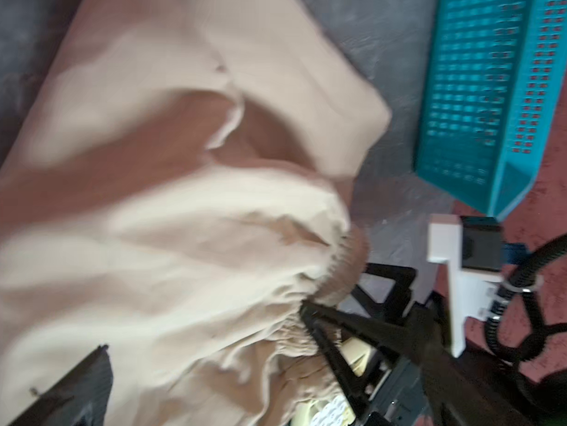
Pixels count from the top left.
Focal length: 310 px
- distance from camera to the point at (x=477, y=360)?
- 248 mm
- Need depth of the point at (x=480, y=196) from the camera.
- 366 mm
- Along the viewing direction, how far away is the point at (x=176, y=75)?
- 143 mm
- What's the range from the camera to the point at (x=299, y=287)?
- 243 mm
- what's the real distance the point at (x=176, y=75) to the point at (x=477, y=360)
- 274 mm
